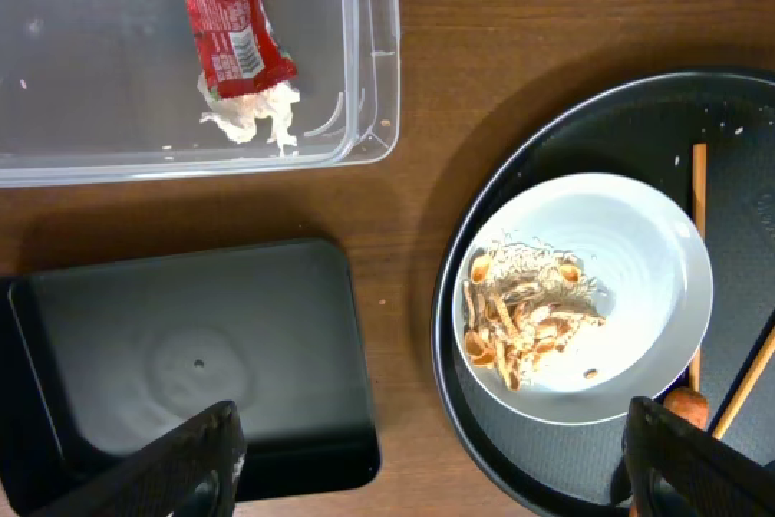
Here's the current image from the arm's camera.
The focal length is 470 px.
For the red wrapper to line up with the gripper, a person would need to move it in this view to the right.
With the red wrapper as the reference, the bowl near (600,216) lies to the right in the picture.
The red wrapper is the target; the vertical direction the bowl near (600,216) needs to travel in the image is up.
